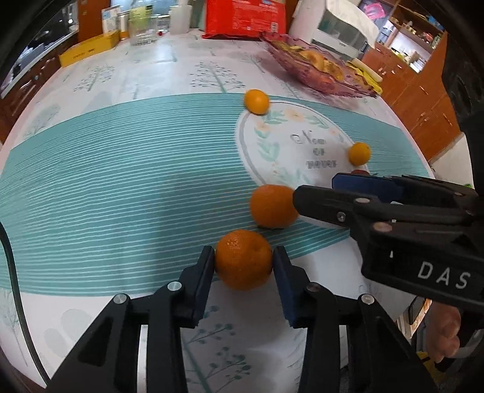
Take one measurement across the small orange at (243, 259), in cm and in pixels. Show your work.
True span ≈ 3.9 cm
Edge pixels: (243, 229), (243, 290)
Apparent span = 290 - 229 = 61 px
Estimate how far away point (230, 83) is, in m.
0.24
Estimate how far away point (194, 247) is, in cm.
13.7
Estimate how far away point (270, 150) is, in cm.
19.6
